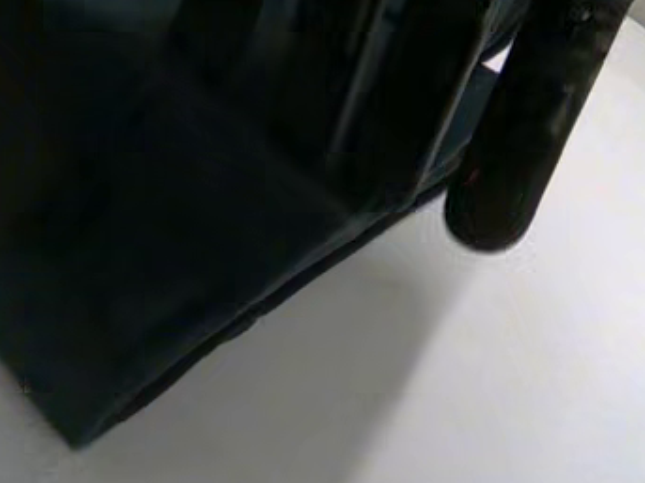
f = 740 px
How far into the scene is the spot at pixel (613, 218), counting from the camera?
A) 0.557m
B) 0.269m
B) 0.269m
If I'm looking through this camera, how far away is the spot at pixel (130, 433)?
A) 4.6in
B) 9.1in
A) 4.6in
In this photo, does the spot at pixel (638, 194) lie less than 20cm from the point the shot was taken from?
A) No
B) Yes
A) No
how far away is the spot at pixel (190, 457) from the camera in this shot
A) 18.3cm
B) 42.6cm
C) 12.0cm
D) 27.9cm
C) 12.0cm
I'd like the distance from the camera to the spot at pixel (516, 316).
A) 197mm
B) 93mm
A) 197mm
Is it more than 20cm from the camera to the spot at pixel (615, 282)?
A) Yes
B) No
A) Yes
